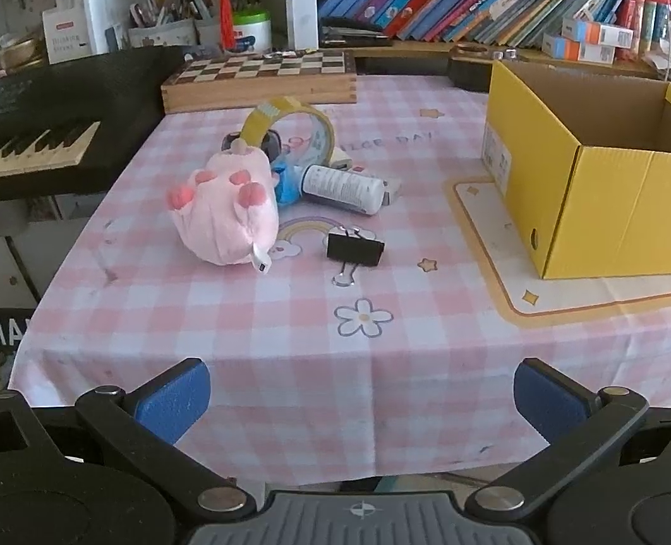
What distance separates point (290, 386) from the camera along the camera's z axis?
31.6 centimetres

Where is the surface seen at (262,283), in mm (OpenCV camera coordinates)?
(-55, 8, 352)

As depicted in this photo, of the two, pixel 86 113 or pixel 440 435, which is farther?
pixel 86 113

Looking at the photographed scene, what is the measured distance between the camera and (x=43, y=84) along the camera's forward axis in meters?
0.67

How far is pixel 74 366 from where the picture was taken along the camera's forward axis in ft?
1.02

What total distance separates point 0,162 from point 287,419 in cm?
54.7

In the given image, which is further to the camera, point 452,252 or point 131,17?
point 131,17

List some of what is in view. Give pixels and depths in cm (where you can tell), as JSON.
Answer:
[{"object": "white bottle", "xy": [342, 189], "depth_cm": 40.3}, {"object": "pink plush toy", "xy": [225, 209], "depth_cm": 32.7}, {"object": "pink checked tablecloth", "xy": [264, 328], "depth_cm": 31.7}, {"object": "wooden chessboard box", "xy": [260, 79], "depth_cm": 60.5}, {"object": "black binder clip", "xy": [355, 249], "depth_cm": 36.2}, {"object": "yellow tape roll", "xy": [286, 125]}]

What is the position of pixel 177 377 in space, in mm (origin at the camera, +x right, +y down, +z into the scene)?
(-41, 27, 117)

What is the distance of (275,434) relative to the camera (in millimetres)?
356

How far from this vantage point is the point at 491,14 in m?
0.74

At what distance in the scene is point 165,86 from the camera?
1.999 ft

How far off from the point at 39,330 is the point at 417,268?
302 mm

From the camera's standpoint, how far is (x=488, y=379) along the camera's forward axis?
31.5cm

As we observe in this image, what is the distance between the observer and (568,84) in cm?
42.8

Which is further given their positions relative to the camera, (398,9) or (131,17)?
(131,17)

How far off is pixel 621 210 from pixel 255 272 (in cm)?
27.8

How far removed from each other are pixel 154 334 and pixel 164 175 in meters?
0.24
